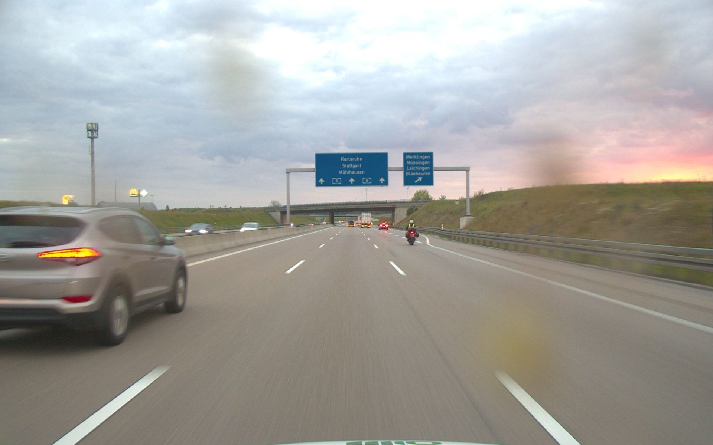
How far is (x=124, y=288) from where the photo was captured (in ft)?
24.8

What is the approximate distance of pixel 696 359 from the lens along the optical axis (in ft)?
22.8

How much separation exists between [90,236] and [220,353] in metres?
1.95

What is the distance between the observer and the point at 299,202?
2931 inches

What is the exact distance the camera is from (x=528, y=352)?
7.15 m

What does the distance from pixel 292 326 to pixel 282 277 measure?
7662 millimetres

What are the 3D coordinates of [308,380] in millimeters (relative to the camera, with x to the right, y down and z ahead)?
(-525, 1485, 5783)

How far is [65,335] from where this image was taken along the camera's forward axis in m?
5.98

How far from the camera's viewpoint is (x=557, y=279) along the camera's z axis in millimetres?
16659

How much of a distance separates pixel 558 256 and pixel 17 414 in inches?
971

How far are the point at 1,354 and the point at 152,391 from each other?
1.24 metres

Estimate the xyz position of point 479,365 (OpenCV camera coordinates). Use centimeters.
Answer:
(127, 150, 647)

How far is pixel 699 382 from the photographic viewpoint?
586 cm

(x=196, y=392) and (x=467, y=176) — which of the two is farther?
(x=467, y=176)

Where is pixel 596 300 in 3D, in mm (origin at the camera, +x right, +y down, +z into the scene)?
(4705, 1576, 12052)

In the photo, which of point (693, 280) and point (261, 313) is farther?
point (693, 280)

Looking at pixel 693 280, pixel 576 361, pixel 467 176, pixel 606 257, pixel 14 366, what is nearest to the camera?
pixel 14 366

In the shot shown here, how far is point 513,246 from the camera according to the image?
3438cm

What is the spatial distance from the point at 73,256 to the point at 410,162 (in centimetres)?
6947

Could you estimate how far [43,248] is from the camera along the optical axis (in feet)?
19.1

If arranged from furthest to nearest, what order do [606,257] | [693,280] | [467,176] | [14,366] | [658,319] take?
[467,176] → [606,257] → [693,280] → [658,319] → [14,366]

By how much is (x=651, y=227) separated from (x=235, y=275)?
20.1m

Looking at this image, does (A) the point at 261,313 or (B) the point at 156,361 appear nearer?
(B) the point at 156,361
